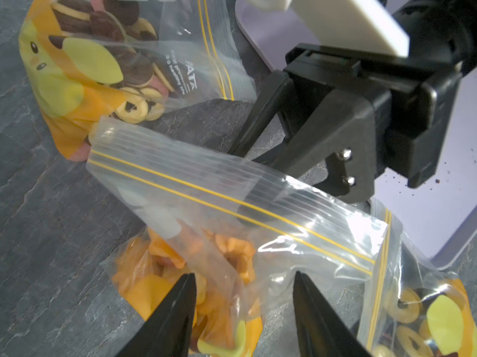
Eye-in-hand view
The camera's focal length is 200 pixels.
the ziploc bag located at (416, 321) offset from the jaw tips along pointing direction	1.4in
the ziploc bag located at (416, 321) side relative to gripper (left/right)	right
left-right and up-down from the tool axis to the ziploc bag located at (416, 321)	right 5.8in; down 3.8in
